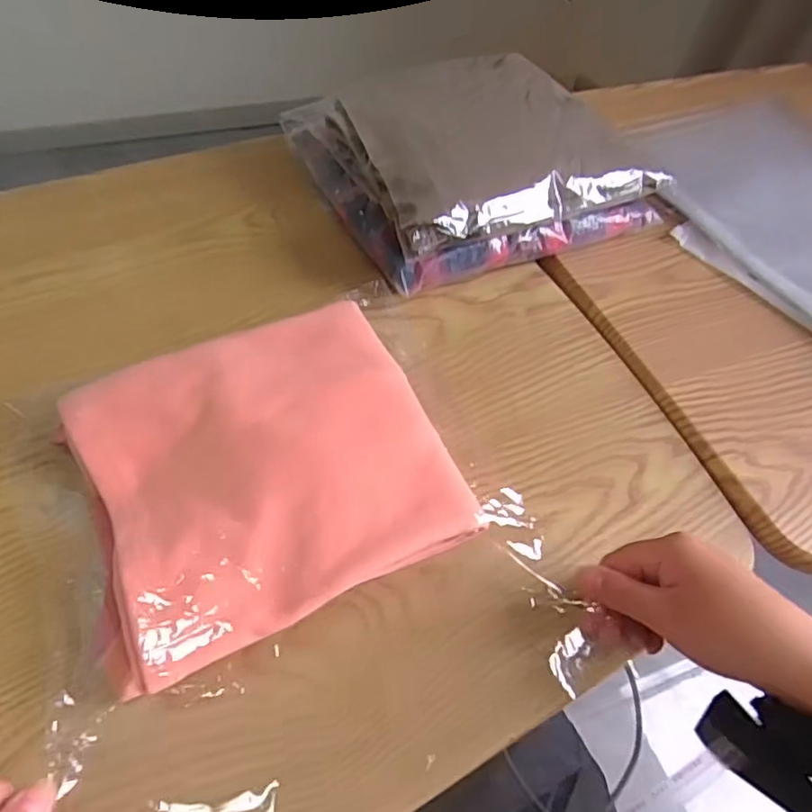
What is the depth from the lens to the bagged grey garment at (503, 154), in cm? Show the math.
Edges: (401, 244), (669, 177)
Actual size across the line of sight ≈ 25.4 cm
Size in the image = sqrt((669 - 401)^2 + (244 - 177)^2) = 276 px
Focal length ≈ 590 px
Distance = focal length * actual size / size in the image = 590 * 25.4 / 276 = 54.3 cm
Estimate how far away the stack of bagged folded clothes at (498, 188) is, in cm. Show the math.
Edges: (281, 121), (669, 180)
Actual size across the line of sight ≈ 37.2 cm
Size in the image = sqrt((669 - 281)^2 + (180 - 121)^2) = 392 px
Distance = focal length * actual size / size in the image = 590 * 37.2 / 392 = 56.0 cm
